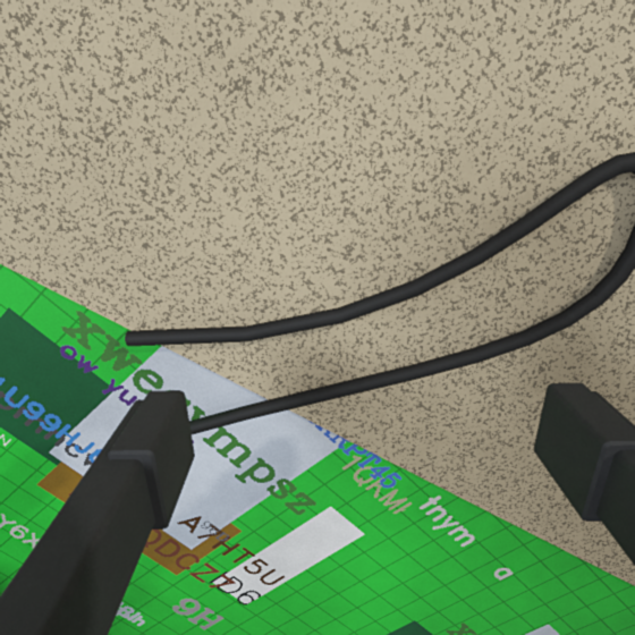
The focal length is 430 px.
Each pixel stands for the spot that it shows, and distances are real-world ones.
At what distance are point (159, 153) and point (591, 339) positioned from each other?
156mm

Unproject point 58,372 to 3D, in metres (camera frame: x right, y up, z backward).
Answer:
(-0.098, -0.021, -0.161)

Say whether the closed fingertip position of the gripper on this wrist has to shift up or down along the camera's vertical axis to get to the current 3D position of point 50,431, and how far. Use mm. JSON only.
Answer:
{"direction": "down", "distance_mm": 23}

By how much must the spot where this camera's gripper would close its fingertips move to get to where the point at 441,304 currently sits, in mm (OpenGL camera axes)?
(32, 28, -49)

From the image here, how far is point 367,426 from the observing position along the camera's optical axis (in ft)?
0.549

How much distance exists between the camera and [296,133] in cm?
12.4

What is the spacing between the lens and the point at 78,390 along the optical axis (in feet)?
0.539

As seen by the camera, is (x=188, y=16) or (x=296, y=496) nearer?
(x=188, y=16)

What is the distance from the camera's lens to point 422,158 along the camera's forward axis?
0.414 feet

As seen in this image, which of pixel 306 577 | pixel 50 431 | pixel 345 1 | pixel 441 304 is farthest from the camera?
pixel 306 577

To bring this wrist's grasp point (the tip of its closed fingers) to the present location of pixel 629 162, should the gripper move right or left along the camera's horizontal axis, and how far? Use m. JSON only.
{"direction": "right", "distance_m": 0.078}

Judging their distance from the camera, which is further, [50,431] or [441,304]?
[50,431]

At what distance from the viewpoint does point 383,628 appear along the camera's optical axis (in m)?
0.222

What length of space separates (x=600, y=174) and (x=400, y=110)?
60mm

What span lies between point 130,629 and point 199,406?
155 mm

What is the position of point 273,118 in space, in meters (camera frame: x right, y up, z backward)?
(-0.013, 0.057, -0.123)

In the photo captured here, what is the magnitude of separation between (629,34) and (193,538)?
0.241 m

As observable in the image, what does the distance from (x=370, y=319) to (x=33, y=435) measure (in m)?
0.145

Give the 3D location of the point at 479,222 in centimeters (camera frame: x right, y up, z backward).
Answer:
(5.1, 3.0, -13.3)

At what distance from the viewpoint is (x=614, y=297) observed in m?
0.143

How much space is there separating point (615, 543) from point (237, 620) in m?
0.187

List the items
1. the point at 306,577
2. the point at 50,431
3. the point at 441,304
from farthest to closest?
the point at 306,577
the point at 50,431
the point at 441,304

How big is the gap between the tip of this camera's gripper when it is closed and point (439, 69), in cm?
9.7

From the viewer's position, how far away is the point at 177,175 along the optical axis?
5.11 inches

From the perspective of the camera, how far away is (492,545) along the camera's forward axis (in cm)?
19.4

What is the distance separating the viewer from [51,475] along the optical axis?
7.20 inches
